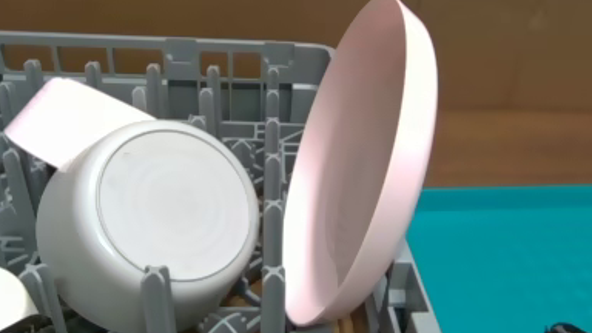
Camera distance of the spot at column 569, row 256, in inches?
15 in
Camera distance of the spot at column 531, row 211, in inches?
17 in
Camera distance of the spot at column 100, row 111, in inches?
13 in
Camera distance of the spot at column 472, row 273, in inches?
14 in
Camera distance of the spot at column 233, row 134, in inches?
20 in
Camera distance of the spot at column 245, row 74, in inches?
20 in
